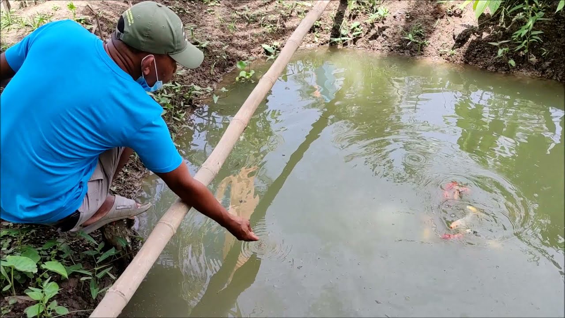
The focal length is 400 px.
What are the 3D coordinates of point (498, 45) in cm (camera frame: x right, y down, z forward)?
(265, -139, 496)

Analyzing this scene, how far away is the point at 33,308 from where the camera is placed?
2133 millimetres

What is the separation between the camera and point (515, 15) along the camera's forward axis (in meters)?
4.98

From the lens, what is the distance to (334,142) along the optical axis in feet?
12.7

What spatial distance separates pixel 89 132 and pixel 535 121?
13.2 feet

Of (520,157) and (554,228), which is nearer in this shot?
(554,228)

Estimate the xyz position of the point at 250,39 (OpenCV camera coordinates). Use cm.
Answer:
(-44, -167, 569)

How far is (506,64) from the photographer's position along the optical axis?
4891 millimetres

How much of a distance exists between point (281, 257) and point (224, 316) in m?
0.54

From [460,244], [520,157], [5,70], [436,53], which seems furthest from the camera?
[436,53]

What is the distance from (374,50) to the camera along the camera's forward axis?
5648mm

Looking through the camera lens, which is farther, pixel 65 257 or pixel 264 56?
pixel 264 56

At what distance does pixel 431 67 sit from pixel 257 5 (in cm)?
280

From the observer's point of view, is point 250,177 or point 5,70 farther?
point 250,177

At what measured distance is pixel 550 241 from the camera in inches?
111

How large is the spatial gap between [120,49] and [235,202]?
5.38ft

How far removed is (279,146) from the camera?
12.8 feet

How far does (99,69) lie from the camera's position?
1.91 metres

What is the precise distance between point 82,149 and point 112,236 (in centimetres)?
84

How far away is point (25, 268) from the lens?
7.11ft

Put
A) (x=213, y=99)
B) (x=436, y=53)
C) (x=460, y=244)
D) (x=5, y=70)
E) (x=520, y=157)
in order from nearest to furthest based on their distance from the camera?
(x=5, y=70) → (x=460, y=244) → (x=520, y=157) → (x=213, y=99) → (x=436, y=53)

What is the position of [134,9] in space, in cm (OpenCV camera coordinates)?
(-73, -73, 199)

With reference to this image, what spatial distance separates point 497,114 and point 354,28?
8.13 ft
